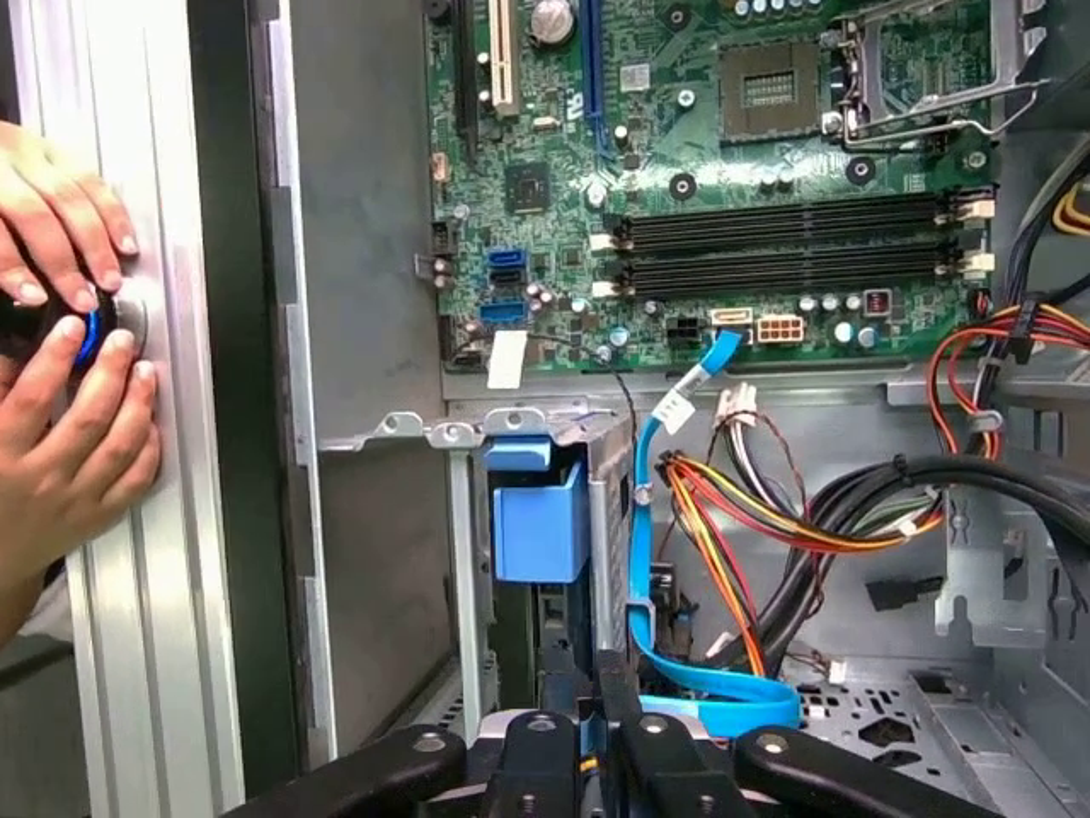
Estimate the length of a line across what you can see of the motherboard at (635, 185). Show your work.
True span ≈ 24.8 cm
Opposite edges: (433, 185), (992, 185)
Apparent span = 992 − 433 = 559 px
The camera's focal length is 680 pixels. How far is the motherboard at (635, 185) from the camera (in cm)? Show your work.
Depth = focal length × true span ÷ apparent span = 680 × 24.8 ÷ 559 = 30.2 cm
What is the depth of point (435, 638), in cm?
32.4
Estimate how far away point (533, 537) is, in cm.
18.6
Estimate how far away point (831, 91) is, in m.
0.290
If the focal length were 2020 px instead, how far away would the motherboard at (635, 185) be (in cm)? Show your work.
Depth = focal length × true span ÷ apparent span = 2020 × 24.8 ÷ 559 = 89.6 cm
